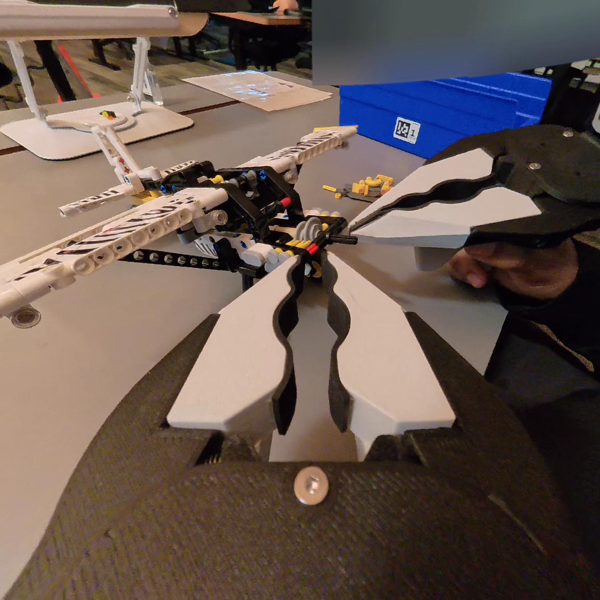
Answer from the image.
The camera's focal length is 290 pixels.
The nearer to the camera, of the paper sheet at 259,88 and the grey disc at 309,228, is the grey disc.
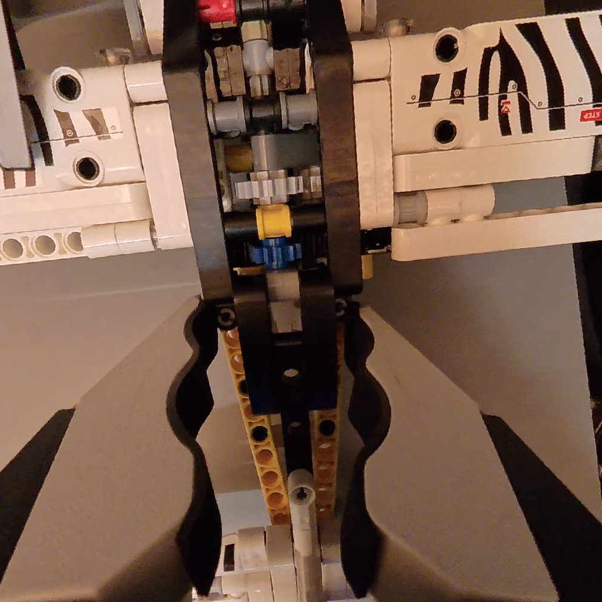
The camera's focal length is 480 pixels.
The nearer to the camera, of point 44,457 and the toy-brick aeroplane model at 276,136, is point 44,457.
